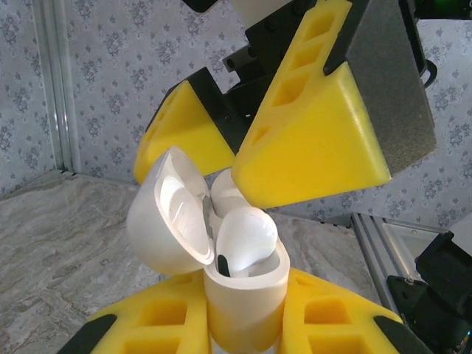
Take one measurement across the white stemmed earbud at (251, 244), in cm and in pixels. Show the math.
Physical span ≈ 1.4 cm
Opposite edges: (217, 235), (273, 251)
Apparent span = √((273 − 217)² + (251 − 235)²) = 58 px
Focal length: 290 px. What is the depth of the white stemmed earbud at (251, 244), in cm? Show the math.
Distance = focal length × physical span ÷ apparent span = 290 × 1.4 ÷ 58 = 7.0 cm
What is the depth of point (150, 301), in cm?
6.7
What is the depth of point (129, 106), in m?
0.671
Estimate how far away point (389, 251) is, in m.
0.579
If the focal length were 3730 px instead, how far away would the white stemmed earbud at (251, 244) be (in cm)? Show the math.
Distance = focal length × physical span ÷ apparent span = 3730 × 1.4 ÷ 58 = 90.0 cm
